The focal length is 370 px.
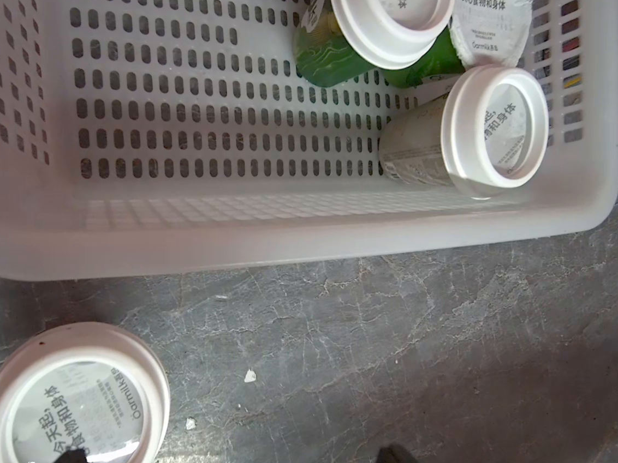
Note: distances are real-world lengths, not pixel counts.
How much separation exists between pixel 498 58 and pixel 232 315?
0.23 meters

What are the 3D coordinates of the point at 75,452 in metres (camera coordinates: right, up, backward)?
(-0.056, -0.051, -0.077)

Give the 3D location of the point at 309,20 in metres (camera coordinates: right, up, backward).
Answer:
(-0.002, 0.119, -0.237)

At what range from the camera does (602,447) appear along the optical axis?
1.471 feet

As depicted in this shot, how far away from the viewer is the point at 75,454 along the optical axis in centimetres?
7.7

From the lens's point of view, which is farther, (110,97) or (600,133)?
(600,133)

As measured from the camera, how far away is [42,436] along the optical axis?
124 millimetres

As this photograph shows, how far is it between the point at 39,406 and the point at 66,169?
11.8 centimetres

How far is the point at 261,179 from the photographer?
0.819 feet

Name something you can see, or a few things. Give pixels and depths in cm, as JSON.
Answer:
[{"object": "basket", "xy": [222, 249], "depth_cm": 13.0}]

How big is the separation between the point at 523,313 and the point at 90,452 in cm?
38.6

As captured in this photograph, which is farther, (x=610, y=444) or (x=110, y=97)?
(x=610, y=444)

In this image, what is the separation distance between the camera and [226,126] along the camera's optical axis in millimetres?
237

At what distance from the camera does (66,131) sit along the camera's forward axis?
0.19 meters

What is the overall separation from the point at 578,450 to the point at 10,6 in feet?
1.89

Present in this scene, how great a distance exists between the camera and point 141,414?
14.2 centimetres

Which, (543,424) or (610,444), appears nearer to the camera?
(543,424)

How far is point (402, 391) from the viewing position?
0.31m
